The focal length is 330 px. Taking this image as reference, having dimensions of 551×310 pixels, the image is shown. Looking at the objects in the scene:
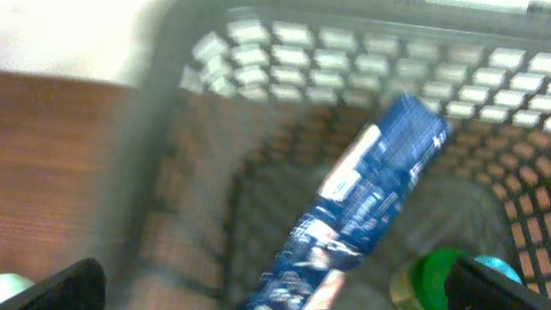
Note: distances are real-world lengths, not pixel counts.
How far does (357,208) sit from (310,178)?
0.166 meters

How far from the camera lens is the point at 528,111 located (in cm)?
31.5

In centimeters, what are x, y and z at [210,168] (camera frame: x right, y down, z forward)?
(-6.2, 1.3, 31.2)

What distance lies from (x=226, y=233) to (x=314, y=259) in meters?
0.143

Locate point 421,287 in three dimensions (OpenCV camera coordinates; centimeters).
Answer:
(13.9, 12.6, 30.1)

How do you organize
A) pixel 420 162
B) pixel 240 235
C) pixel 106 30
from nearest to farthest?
pixel 420 162 → pixel 240 235 → pixel 106 30

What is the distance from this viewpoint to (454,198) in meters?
0.431

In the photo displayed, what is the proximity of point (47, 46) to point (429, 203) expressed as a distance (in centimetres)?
56.5

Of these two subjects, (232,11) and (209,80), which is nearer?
(232,11)

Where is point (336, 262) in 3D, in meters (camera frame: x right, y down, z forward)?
(0.052, 0.090, 0.270)

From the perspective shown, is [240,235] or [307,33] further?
[240,235]

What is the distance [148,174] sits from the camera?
0.598 ft

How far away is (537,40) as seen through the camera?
0.796ft

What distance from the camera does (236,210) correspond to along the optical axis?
0.399 m

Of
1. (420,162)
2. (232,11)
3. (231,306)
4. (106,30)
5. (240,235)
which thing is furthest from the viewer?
(106,30)

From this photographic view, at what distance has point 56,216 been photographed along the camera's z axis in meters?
0.419

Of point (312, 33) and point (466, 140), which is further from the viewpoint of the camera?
point (466, 140)

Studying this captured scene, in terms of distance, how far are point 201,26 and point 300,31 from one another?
7.6 cm

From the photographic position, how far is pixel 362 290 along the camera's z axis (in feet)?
1.219

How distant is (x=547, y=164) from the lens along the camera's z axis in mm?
353

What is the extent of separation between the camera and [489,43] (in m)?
0.248

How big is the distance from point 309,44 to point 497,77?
17.0 centimetres

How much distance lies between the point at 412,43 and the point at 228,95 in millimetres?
163
